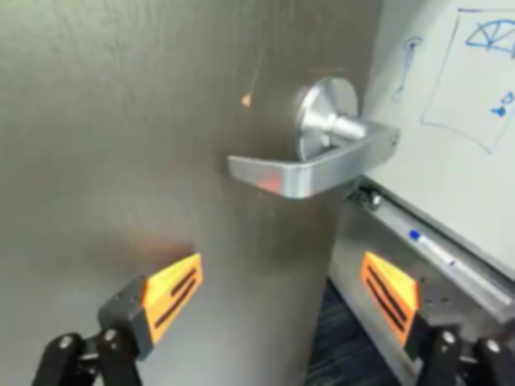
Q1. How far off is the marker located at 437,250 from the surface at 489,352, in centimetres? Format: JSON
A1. {"value_cm": 52.4}

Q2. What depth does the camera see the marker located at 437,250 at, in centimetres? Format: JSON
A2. {"value_cm": 47.7}

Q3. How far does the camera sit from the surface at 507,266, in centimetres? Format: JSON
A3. {"value_cm": 37.0}

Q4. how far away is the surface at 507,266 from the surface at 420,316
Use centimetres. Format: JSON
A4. {"value_cm": 50.8}

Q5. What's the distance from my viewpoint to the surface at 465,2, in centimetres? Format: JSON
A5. {"value_cm": 39.1}

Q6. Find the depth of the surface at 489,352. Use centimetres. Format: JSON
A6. {"value_cm": 7.9}

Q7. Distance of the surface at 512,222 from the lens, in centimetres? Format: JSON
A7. {"value_cm": 35.9}

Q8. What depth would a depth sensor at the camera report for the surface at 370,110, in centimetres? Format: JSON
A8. {"value_cm": 67.6}

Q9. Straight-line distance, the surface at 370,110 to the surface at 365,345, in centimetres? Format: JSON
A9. {"value_cm": 98.1}

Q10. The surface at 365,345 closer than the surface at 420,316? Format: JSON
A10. {"value": false}

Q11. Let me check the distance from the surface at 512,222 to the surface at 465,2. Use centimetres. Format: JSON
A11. {"value_cm": 44.2}

